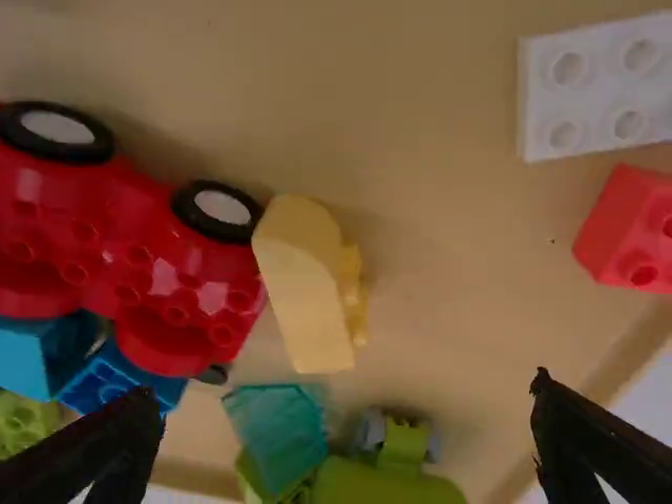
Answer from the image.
pointing line of jaws within 3 cm of the pale yellow sloped block at <305, 289>
Reply YES or NO.
YES.

I need to point straight at the red block at <631, 230>. How much left/right, how much up/down? No need to be exact.
Right by 8 cm; up by 3 cm.

i need the depth for the pale yellow sloped block at <305, 289>
No need to be exact.
Around 12 cm.

Does the TCP fall short of the red block at <631, 230> after 6 cm along its heading? Reply YES or NO.
NO.

distance from fingertips to the white block at <597, 84>? No need to be exact.
Around 10 cm.

